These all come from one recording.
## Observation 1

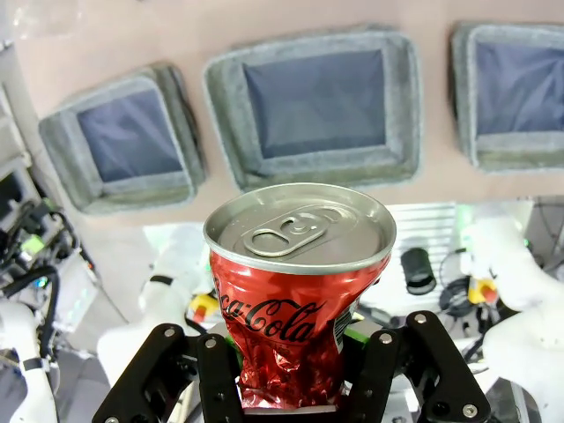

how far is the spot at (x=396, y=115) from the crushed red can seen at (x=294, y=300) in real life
44.0cm
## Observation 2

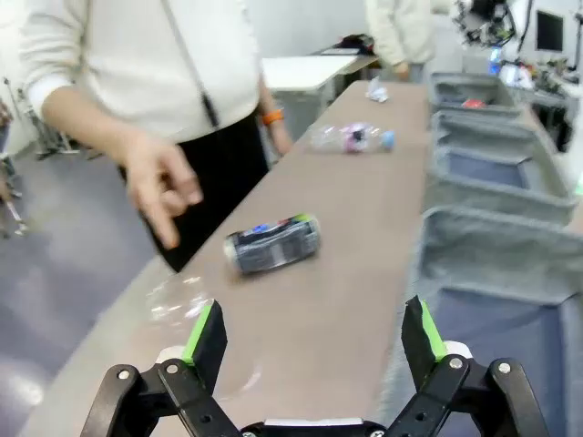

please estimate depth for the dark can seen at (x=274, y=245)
39.2cm
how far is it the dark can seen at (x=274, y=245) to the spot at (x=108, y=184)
276.7cm
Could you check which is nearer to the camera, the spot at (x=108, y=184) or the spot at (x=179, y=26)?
the spot at (x=179, y=26)
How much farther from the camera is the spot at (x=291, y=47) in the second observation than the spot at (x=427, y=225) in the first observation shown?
193.9cm
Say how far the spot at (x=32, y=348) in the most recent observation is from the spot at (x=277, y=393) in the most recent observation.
181.8cm
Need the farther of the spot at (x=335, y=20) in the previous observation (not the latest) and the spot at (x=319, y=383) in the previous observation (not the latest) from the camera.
the spot at (x=335, y=20) in the previous observation (not the latest)
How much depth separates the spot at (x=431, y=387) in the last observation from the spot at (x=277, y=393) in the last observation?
20.0cm
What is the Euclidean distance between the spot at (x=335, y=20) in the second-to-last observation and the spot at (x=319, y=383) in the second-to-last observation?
45.6cm
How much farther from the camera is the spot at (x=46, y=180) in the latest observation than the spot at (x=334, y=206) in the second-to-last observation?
286.0cm
